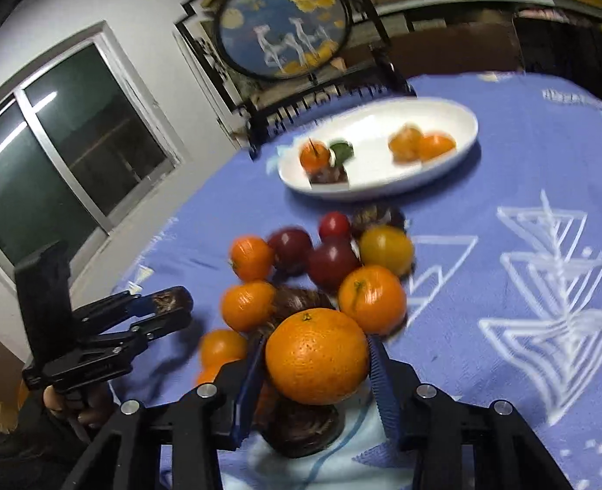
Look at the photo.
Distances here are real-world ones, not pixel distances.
Straight-line distance, point 368,149 to point 205,84: 1454 mm.
Of point 205,84 and point 371,208, the more distant from the viewpoint is point 205,84.
The depth of point 368,149 is 350 mm.
Of point 275,336 and point 141,165, the camera is closer to point 275,336.
